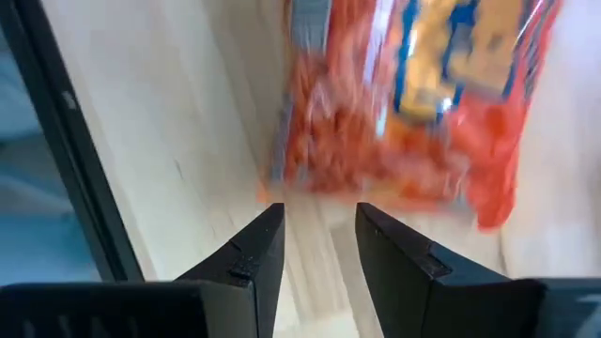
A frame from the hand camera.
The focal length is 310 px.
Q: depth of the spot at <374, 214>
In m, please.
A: 0.10 m
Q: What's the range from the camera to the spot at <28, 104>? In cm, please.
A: 15 cm
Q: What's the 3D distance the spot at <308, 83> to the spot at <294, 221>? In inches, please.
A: 3 in
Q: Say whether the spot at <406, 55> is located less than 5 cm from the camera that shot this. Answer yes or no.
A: No
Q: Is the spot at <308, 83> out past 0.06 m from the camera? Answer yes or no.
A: Yes
